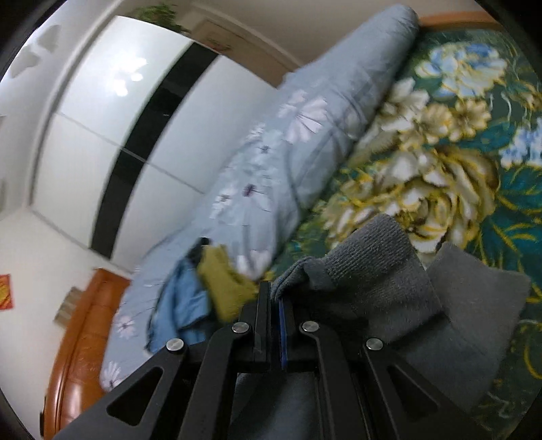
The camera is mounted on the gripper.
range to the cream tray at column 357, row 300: Not visible.
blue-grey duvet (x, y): column 271, row 162
